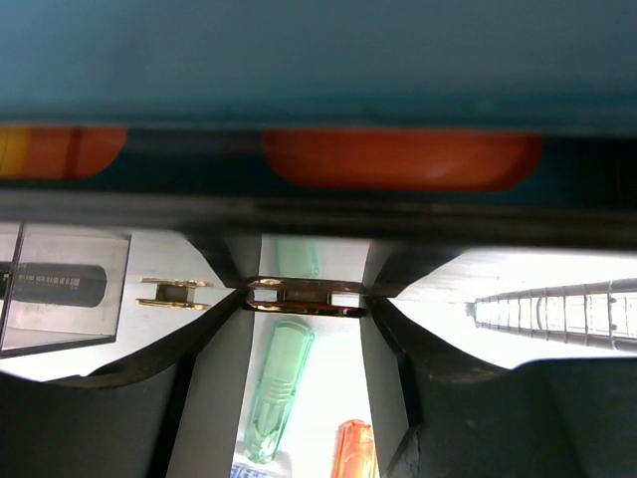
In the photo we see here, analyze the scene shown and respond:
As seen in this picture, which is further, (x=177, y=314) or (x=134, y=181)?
(x=177, y=314)

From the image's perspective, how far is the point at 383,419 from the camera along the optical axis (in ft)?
0.308

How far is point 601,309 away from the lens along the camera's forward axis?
4.32 inches

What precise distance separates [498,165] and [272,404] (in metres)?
0.212

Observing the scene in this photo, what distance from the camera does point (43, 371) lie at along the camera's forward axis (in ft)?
0.847

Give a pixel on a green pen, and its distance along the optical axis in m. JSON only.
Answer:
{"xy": [279, 393], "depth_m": 0.232}

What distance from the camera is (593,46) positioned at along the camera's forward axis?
46 millimetres

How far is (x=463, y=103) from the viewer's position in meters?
0.051

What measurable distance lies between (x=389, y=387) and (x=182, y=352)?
0.045 m

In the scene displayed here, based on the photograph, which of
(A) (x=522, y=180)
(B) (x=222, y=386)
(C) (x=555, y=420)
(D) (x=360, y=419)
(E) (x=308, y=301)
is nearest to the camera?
(C) (x=555, y=420)

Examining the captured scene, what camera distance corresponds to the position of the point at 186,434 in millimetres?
74

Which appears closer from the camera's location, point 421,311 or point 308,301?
point 308,301

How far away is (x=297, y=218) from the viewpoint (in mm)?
61

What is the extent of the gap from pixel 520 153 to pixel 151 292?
9.93 inches

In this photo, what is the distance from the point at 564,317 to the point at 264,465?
19.0cm

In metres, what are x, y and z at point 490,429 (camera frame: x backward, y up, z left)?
(-0.042, -0.020, -0.018)

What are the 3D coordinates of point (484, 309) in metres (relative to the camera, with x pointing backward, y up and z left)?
(-0.227, -0.039, -0.095)

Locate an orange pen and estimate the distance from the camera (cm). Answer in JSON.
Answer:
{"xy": [353, 448], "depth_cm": 22.6}

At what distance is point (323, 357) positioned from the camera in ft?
0.800
